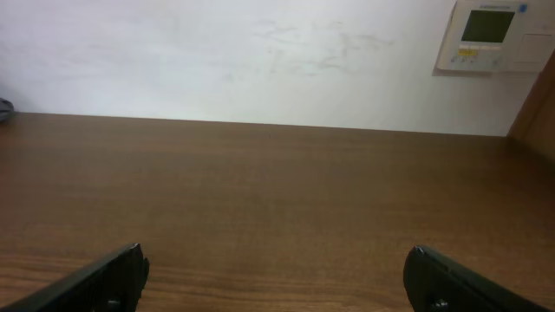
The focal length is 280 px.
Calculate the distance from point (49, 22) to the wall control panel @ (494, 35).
837mm.
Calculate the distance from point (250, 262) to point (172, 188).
175mm.
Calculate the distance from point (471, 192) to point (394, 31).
320mm.
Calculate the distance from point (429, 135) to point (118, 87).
683mm.
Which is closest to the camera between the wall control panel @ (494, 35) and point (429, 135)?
The wall control panel @ (494, 35).
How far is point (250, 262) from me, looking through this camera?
303mm.
